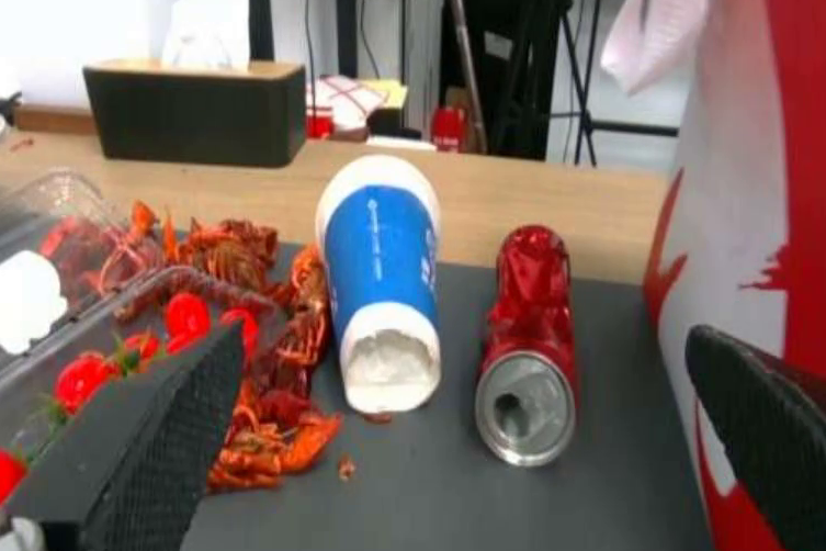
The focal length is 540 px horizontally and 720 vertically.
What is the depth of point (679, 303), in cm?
30.0
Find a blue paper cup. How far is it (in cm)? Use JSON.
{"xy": [378, 209], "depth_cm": 34.4}
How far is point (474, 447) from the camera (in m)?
0.308
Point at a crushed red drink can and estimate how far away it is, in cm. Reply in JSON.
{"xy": [528, 375], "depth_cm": 28.5}
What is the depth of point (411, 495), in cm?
28.2
